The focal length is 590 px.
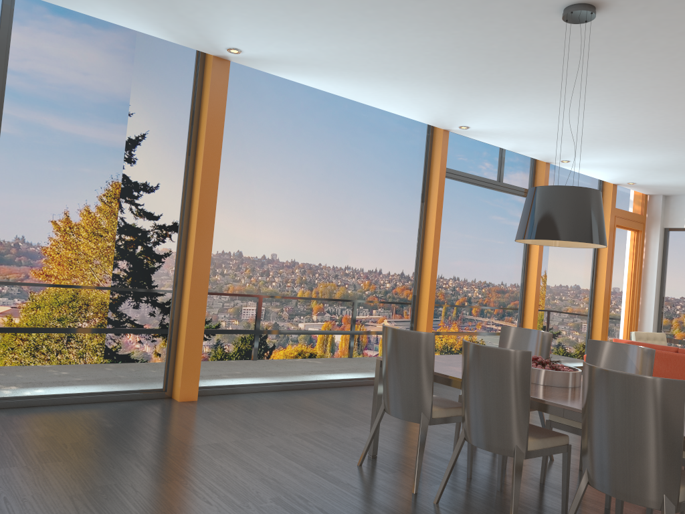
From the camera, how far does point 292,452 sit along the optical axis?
416 centimetres

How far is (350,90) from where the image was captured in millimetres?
6067

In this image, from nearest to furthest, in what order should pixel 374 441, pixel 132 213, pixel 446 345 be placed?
pixel 374 441 → pixel 132 213 → pixel 446 345

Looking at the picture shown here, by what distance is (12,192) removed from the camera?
4.62 m

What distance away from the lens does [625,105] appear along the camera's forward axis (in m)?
5.76

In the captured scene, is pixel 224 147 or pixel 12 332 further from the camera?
pixel 224 147

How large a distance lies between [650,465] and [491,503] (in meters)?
1.19

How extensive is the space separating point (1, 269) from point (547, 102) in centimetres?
511

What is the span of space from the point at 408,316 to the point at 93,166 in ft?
13.2

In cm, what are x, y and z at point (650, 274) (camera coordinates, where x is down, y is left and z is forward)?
(41, -548, 1055)

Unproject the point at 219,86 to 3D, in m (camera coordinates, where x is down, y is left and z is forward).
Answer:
(-1.52, 1.13, 5.45)

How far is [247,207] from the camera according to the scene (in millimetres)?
5888

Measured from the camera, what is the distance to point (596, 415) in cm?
276

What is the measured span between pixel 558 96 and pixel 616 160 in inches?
120

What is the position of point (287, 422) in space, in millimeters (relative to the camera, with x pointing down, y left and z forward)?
(1422, 459, 4939)

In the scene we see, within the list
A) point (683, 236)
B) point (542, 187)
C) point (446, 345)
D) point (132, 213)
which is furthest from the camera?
point (683, 236)

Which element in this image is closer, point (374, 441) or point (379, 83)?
point (374, 441)

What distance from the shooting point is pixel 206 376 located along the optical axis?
18.6ft

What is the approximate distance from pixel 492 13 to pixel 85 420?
4170 millimetres

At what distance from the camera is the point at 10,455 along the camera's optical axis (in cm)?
361

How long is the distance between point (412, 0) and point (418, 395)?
260 centimetres

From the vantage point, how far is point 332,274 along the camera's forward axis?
657 centimetres

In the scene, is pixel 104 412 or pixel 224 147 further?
pixel 224 147
